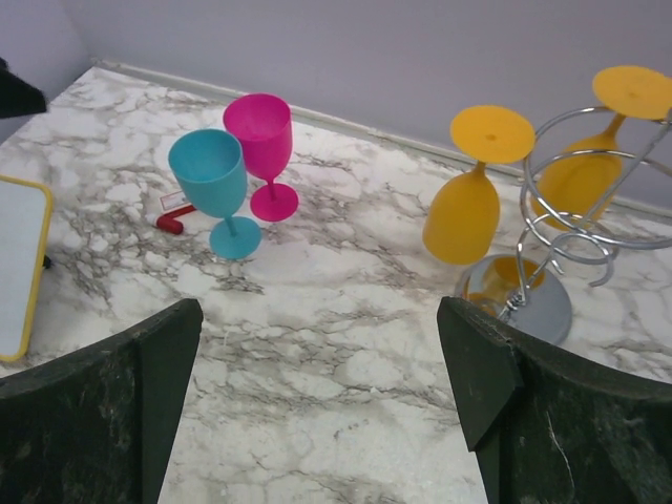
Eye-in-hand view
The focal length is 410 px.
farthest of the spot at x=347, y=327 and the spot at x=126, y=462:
the spot at x=347, y=327
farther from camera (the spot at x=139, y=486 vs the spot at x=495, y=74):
the spot at x=495, y=74
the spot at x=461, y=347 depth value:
12 cm
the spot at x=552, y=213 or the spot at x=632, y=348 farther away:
the spot at x=632, y=348
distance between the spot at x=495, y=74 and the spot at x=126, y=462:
63 cm
